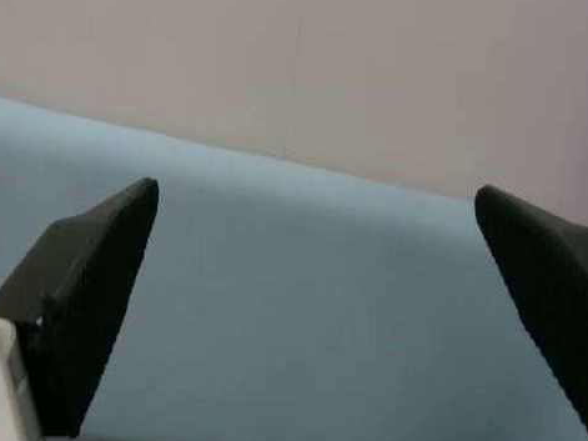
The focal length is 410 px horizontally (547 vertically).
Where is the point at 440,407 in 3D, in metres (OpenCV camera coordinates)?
(0.269, 0.258, 0.761)

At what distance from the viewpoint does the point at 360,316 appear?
0.711 meters

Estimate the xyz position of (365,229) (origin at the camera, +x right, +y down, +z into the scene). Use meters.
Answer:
(0.118, 0.010, 0.676)

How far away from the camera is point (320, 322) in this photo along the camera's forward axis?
2.316 ft

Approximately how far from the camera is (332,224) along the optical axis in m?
0.654

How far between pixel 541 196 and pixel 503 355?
8.69 inches

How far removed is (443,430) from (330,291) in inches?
12.22

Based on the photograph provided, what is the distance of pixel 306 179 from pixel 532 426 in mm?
551

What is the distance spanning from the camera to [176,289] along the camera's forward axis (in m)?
0.663

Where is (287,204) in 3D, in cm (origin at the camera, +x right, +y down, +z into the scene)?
(-1.0, -2.0, 64.9)

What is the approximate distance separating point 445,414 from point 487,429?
86 millimetres

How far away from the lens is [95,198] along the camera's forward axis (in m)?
0.647

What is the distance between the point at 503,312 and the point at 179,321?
0.561m

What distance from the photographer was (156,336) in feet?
2.230

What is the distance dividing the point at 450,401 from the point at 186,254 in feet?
1.693

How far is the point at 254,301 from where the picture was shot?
0.682m

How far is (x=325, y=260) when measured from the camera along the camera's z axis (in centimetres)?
66.9

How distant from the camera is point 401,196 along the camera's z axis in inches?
27.67
